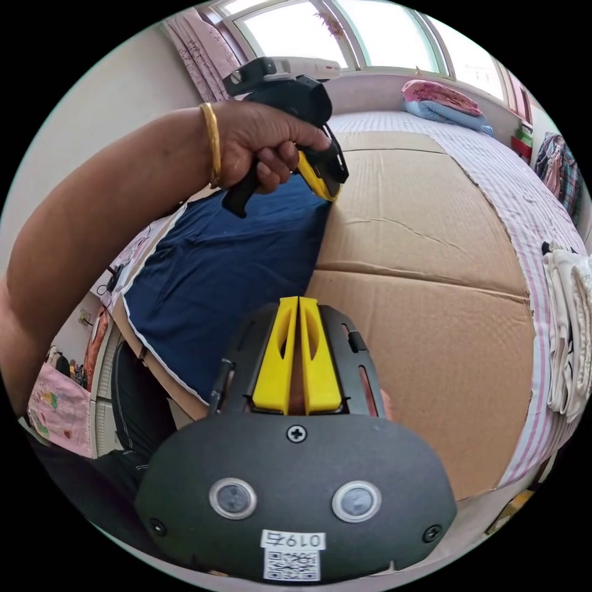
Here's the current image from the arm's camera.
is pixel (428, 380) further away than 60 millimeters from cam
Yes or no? Yes
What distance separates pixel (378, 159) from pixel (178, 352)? 77.4 centimeters
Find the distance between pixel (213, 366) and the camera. 26.7 centimeters
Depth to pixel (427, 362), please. 16.9 centimeters
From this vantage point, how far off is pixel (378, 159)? 41.0 centimeters
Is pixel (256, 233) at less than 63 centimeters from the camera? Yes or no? Yes
